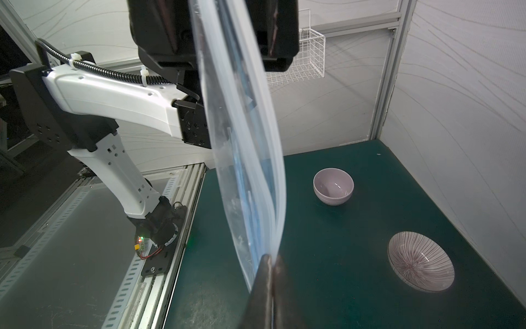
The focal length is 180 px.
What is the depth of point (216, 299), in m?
0.43
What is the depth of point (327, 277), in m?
0.43
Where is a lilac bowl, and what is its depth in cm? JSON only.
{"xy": [333, 186], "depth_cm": 60.3}
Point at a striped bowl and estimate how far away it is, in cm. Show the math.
Position in the image: (421, 266)
Endpoints: (402, 280), (438, 244)
Size in the image = sqrt((438 - 402)^2 + (280 - 244)^2) = 51 px
Real size ≈ 10.9 cm
Depth = focal length * real size / size in the image = 180 * 10.9 / 51 = 38.5 cm
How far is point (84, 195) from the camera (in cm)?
73.8
